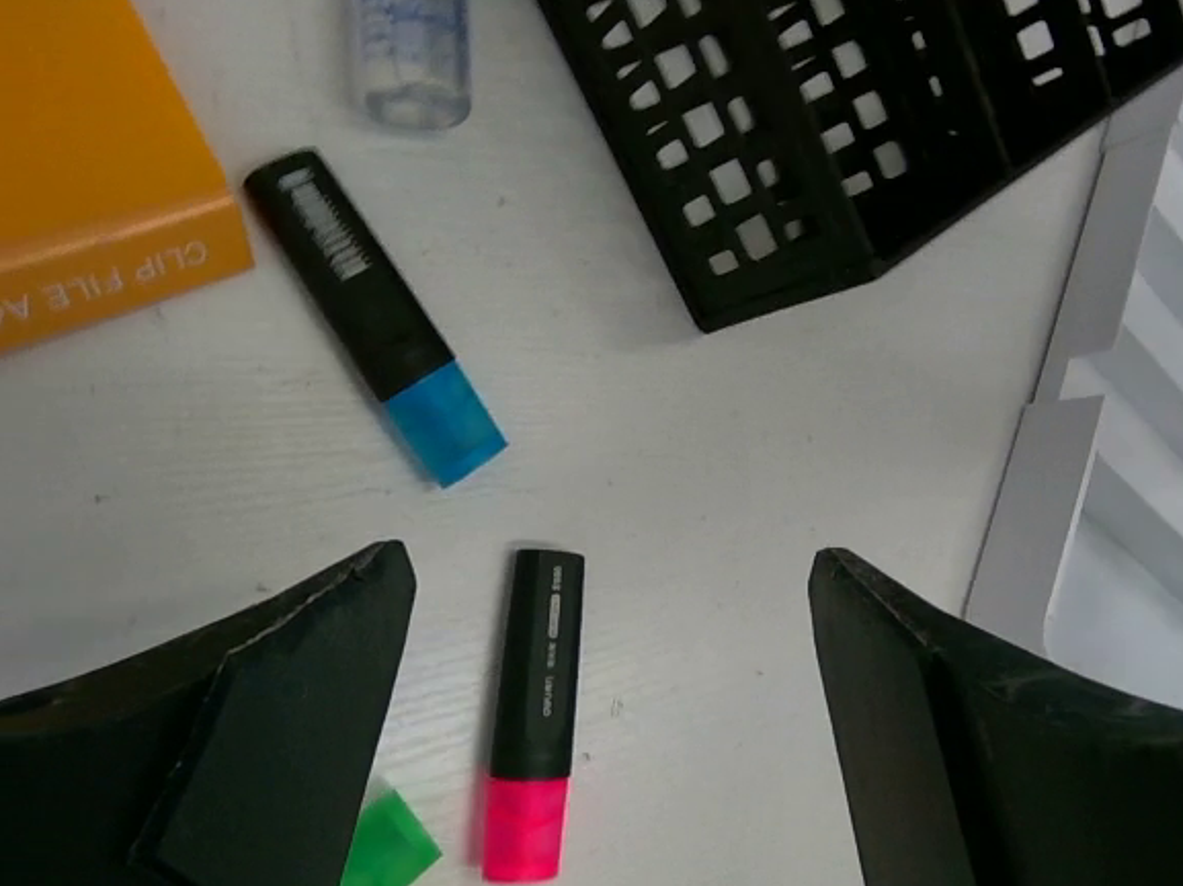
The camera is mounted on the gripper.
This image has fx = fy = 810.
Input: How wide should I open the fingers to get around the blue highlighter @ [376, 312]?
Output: about 1.0 inches
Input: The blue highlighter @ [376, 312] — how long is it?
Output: about 4.1 inches
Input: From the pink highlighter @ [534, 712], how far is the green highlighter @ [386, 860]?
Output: about 2.3 inches
